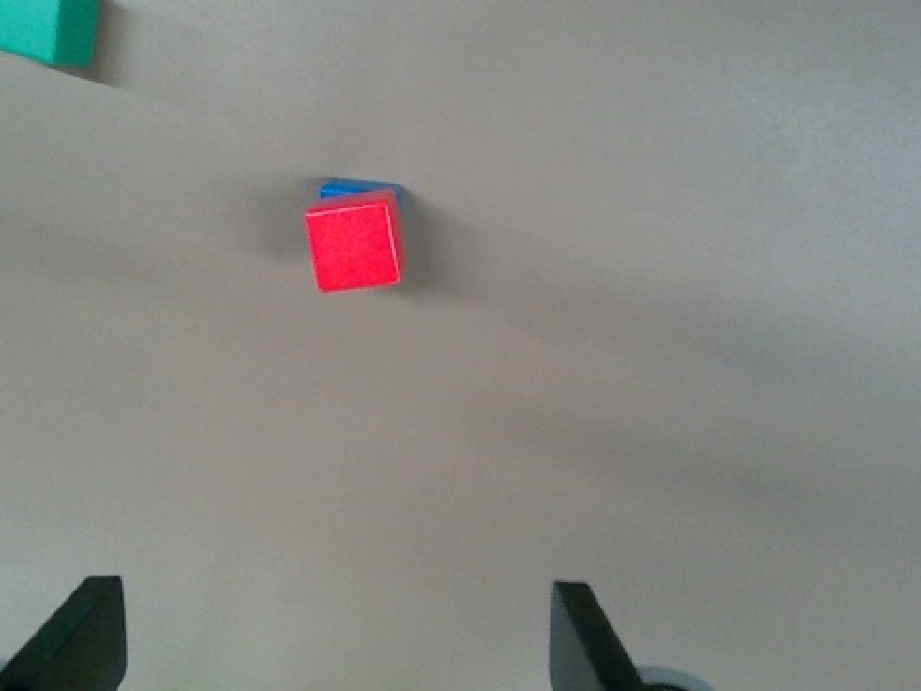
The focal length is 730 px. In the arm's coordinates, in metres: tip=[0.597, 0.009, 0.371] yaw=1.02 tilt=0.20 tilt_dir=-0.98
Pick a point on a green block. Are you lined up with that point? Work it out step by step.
Green block: pixel (40, 17)
Spot straight below the gripper: (415, 266)
Offset right in the picture ≈ -0.226 m
Offset up in the picture ≈ 0.164 m
Picture right, in the arm's axes = (cos(yaw), sin(yaw)) = (cos(1.02), sin(1.02)) = (0.523, 0.852)
Picture up, in the arm's axes = (-sin(yaw), cos(yaw)) = (-0.852, 0.523)
Move = offset right · picture right + offset up · picture up = -0.226 · (0.523, 0.852) + 0.164 · (-0.852, 0.523) = (-0.258, -0.107) m
Target = tip + move = (0.597, 0.009) + (-0.258, -0.107) = (0.339, -0.098) m
Distance to move = √((-0.258)² + (-0.107)²) = 0.279 m
Lined up (within 0.02 m)? 0.279 ≥ 0.02, so no
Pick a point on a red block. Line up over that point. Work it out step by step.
Red block: pixel (357, 243)
Spot straight below the gripper: (415, 266)
Offset right in the picture ≈ -0.030 m
Offset up in the picture ≈ 0.034 m
Picture right, in the arm's axes = (cos(yaw), sin(yaw)) = (cos(1.02), sin(1.02)) = (0.523, 0.852)
Picture up, in the arm's axes = (-sin(yaw), cos(yaw)) = (-0.852, 0.523)
Move = offset right · picture right + offset up · picture up = -0.030 · (0.523, 0.852) + 0.034 · (-0.852, 0.523) = (-0.045, -0.008) m
Target = tip + move = (0.597, 0.009) + (-0.045, -0.008) = (0.552, 0.001) m
Distance to move = √((-0.045)² + (-0.008)²) = 0.046 m
Lined up already (within 0.02 m)? 0.046 ≥ 0.02, so no
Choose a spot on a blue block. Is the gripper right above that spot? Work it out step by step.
Blue block: pixel (340, 186)
Spot straight below the gripper: (415, 266)
Offset right in the picture ≈ -0.047 m
Offset up in the picture ≈ 0.060 m
Picture right, in the arm's axes = (cos(yaw), sin(yaw)) = (cos(1.02), sin(1.02)) = (0.523, 0.852)
Picture up, in the arm's axes = (-sin(yaw), cos(yaw)) = (-0.852, 0.523)
Move = offset right · picture right + offset up · picture up = -0.047 · (0.523, 0.852) + 0.060 · (-0.852, 0.523) = (-0.076, -0.009) m
Target = tip + move = (0.597, 0.009) + (-0.076, -0.009) = (0.521, 0.000) m
Distance to move = √((-0.076)² + (-0.009)²) = 0.077 m
Lined up (within 0.02 m)? 0.077 ≥ 0.02, so no
